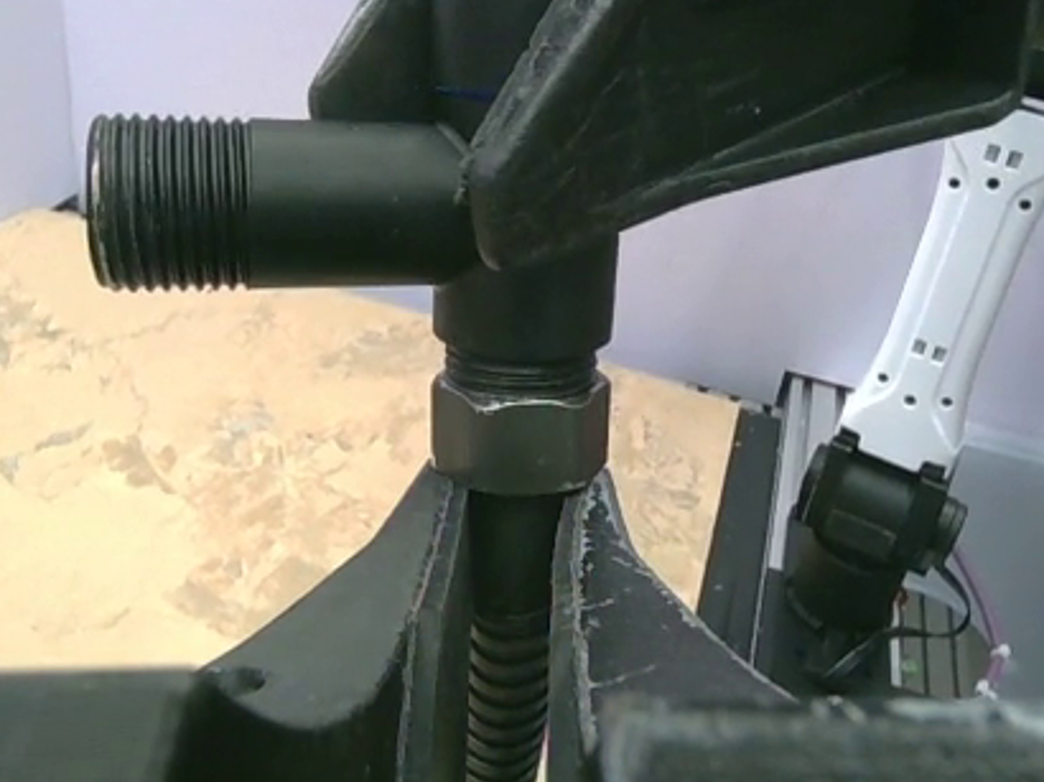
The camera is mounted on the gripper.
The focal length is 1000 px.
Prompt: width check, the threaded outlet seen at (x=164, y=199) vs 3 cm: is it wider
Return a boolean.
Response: false

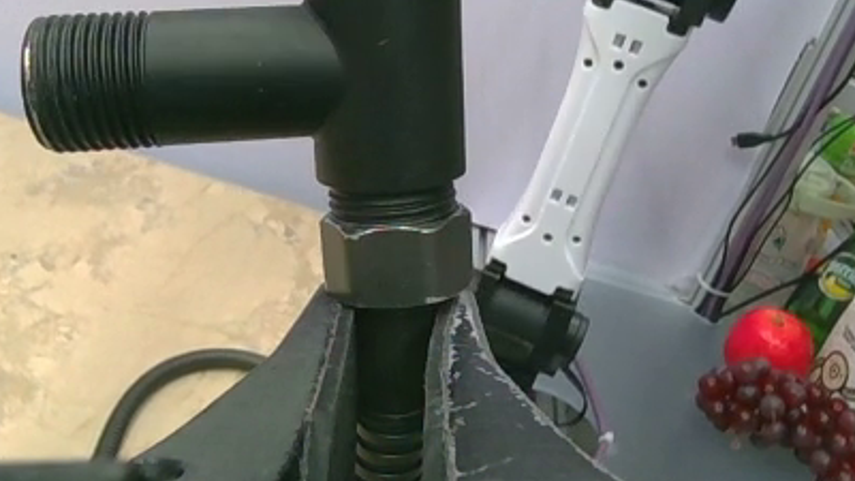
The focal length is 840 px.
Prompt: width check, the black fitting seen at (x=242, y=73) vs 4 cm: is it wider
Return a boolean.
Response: false

